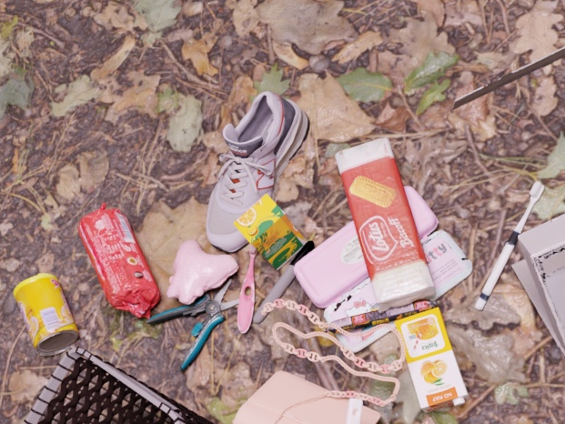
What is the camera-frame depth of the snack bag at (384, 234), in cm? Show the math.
Edges: (362, 143), (408, 303)
True span across the line of sight: about 21.6 cm
Span in the image = sqrt((408 - 362)^2 + (303 - 143)^2) = 166 px
Focal length: about 830 px
Distance from the camera = focal length * true span / span in the image = 830 * 21.6 / 166 = 108.0 cm
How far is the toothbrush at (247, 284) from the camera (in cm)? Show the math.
Edges: (250, 245), (243, 334)
True span across the line of sight: about 12.3 cm
Span in the image = sqrt((250 - 243)^2 + (334 - 245)^2) = 89 px
Distance from the camera = focal length * true span / span in the image = 830 * 12.3 / 89 = 114.7 cm
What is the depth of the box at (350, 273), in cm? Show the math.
Edges: (325, 318), (447, 232)
True span across the line of sight: about 19.8 cm
Span in the image = sqrt((447 - 325)^2 + (318 - 232)^2) = 149 px
Distance from the camera = focal length * true span / span in the image = 830 * 19.8 / 149 = 110.3 cm
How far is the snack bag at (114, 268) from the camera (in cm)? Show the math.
Edges: (96, 209), (143, 318)
True span across the line of sight: about 17.0 cm
Span in the image = sqrt((143 - 96)^2 + (318 - 209)^2) = 119 px
Distance from the camera = focal length * true span / span in the image = 830 * 17.0 / 119 = 118.6 cm
